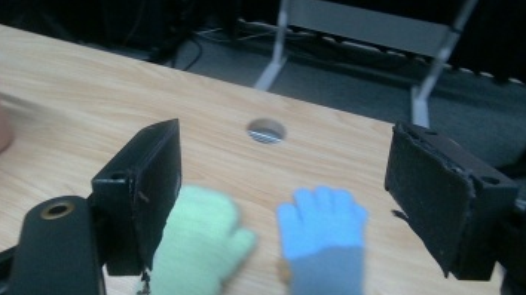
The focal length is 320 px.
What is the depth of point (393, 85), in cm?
176.3
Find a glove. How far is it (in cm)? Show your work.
Location: (323, 220)
Edges: (283, 246), (363, 246)
Apparent size = 363 − 283 = 80 px
True size ≈ 7.0 cm
Depth = focal length × true size / apparent size = 320 × 7.0 / 80 = 28.0 cm
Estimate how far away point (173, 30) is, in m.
1.698
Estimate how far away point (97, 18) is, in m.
1.514
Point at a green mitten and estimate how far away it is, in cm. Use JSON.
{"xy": [205, 246], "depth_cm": 26.2}
